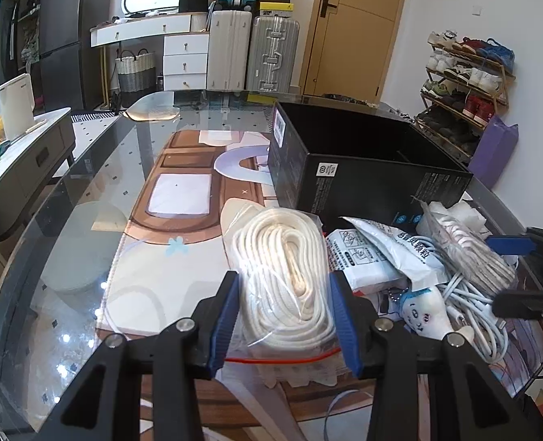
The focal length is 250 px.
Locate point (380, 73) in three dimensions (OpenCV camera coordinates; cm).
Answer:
(113.7, -155.9, 212.5)

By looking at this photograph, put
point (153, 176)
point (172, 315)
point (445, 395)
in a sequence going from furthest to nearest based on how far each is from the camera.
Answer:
point (153, 176) → point (172, 315) → point (445, 395)

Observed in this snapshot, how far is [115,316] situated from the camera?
0.410 feet

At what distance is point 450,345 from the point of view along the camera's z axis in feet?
0.194

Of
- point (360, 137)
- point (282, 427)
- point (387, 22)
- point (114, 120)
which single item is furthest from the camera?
point (387, 22)

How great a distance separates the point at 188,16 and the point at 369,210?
6.290ft

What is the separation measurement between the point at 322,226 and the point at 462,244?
10.6 centimetres

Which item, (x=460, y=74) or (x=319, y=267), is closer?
(x=319, y=267)

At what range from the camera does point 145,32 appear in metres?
1.259

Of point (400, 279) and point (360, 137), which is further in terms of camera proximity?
point (360, 137)

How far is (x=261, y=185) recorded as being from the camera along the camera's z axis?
245 mm

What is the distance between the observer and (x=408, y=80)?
1.856 meters

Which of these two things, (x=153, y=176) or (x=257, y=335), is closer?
(x=257, y=335)

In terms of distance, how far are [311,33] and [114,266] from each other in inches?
97.34

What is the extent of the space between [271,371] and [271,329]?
35 mm

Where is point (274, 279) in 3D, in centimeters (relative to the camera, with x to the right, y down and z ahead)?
(0.1, 2.8, 11.7)

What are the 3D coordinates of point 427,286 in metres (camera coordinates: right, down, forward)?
(0.092, 0.040, 0.124)

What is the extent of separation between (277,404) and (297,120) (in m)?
0.243

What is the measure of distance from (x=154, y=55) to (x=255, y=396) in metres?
2.227

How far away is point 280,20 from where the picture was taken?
1357 mm

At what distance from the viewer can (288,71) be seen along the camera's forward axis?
1646 mm

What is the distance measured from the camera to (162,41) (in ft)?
5.188

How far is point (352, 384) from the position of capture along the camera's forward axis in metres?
0.114
